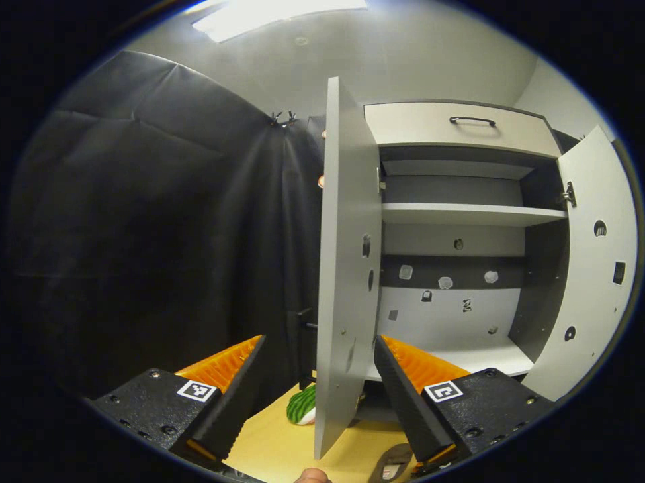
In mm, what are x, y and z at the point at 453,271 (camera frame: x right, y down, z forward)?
(391, 100, 550)

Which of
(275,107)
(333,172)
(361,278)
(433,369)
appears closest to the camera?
(433,369)

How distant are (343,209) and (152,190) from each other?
464 millimetres

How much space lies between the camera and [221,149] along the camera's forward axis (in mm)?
568

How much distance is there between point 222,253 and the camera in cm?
55.7

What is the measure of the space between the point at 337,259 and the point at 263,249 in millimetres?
555

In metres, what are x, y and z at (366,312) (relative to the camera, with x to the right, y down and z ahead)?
(0.069, 0.126, 0.314)

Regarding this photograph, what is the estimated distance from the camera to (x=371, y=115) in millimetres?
424

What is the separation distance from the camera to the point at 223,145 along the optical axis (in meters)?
0.57

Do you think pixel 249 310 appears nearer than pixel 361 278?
No

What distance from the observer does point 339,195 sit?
0.19 meters

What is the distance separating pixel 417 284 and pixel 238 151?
0.75 m

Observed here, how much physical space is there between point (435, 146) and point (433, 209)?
16.5 centimetres

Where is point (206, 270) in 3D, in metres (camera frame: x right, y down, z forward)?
(-0.308, 0.087, 0.507)

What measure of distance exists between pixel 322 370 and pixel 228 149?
70.8 centimetres

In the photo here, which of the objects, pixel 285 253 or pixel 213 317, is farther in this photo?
pixel 285 253

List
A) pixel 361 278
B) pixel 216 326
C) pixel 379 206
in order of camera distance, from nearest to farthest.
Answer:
1. pixel 361 278
2. pixel 379 206
3. pixel 216 326

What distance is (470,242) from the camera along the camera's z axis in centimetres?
53.5

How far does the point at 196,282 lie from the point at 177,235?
0.478ft

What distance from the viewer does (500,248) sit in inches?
19.31

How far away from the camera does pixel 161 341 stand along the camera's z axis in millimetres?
347

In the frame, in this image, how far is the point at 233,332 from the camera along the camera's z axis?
0.55m

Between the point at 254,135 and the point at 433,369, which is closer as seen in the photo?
the point at 433,369
